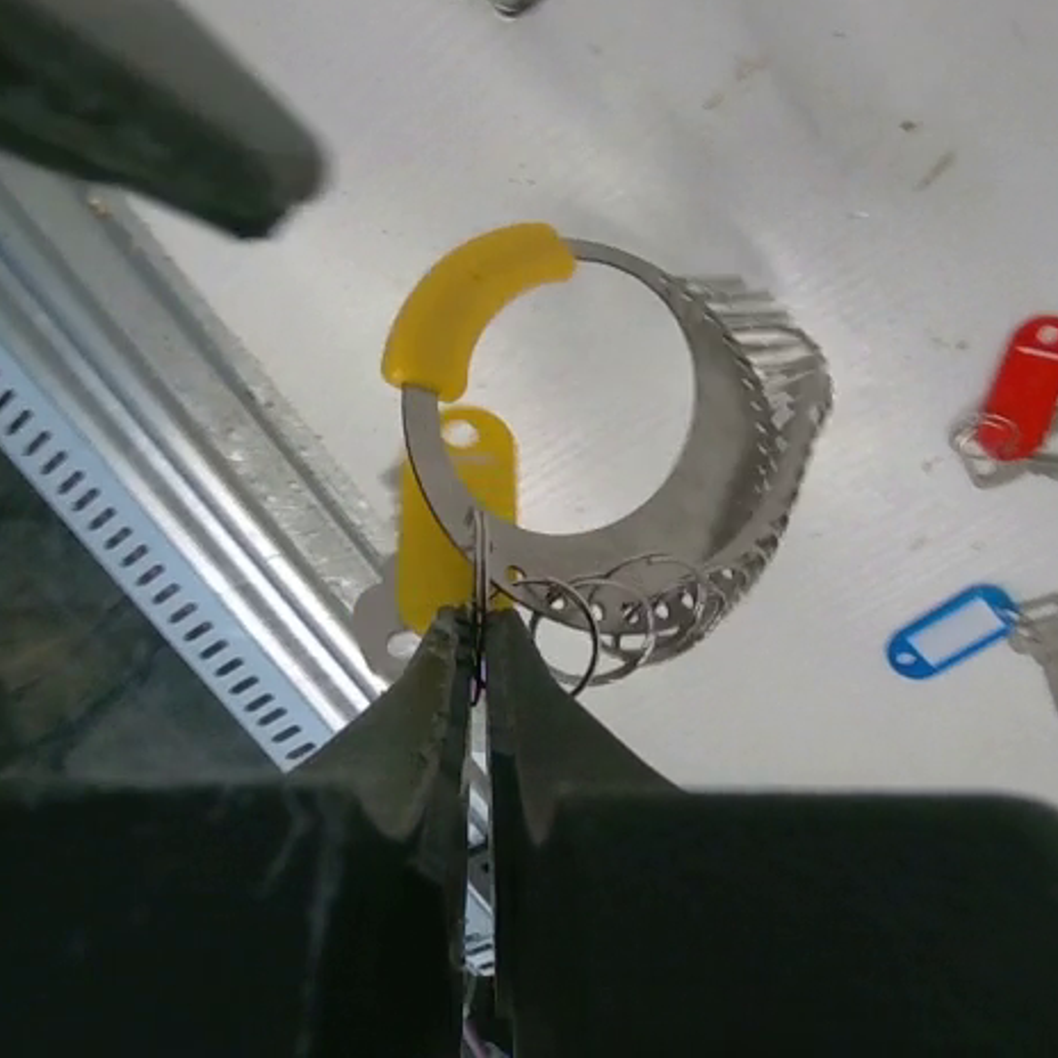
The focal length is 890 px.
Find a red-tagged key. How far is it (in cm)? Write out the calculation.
Pixel: (1036, 372)
Opposite edges: (999, 460), (1057, 318)
Size in pixels = √((1057 - 999)² + (460 - 318)²) = 153 px
Actual size ≈ 4.9 cm
Distance = focal length · actual size / size in pixels = 890 · 4.9 / 153 = 28.5 cm
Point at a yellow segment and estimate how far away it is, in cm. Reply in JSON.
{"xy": [498, 265], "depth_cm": 19.9}
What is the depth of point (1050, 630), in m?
0.322
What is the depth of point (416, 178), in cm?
30.9
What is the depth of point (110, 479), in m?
0.384
